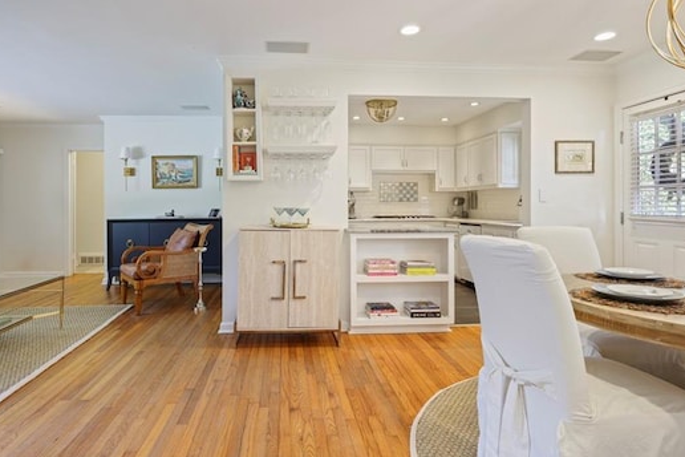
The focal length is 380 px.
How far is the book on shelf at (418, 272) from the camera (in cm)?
345.1
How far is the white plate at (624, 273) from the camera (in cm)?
177.5
